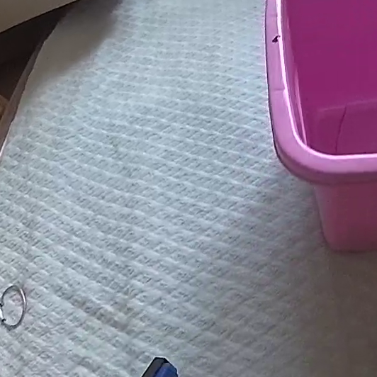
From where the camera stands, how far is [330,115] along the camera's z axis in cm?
51.0

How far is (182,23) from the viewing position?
0.71m

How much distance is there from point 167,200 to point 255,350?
204mm

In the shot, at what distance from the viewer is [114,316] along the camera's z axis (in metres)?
0.46

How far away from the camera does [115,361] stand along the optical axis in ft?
1.41

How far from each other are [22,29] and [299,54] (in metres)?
0.67

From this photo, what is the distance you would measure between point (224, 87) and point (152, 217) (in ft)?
0.68

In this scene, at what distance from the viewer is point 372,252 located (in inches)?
15.86

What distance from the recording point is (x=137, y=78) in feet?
2.16

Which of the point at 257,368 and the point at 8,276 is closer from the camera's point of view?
the point at 257,368

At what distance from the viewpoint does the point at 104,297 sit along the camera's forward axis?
473mm

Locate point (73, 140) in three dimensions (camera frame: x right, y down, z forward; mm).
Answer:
(-171, -73, 622)

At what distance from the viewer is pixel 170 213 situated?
502 mm

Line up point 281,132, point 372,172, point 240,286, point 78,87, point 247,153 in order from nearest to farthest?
1. point 372,172
2. point 281,132
3. point 240,286
4. point 247,153
5. point 78,87

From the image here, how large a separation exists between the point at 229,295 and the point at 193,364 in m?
0.08

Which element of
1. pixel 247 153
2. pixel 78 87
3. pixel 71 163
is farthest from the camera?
pixel 78 87

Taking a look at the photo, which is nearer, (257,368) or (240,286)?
(257,368)

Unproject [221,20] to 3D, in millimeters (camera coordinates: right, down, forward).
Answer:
(40, -274, 678)

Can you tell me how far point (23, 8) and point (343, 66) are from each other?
0.62 meters

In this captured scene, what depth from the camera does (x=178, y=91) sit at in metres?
0.61

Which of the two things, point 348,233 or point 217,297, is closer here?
point 348,233

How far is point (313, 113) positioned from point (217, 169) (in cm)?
13.5

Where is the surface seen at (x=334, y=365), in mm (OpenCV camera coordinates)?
(129, 162, 358)
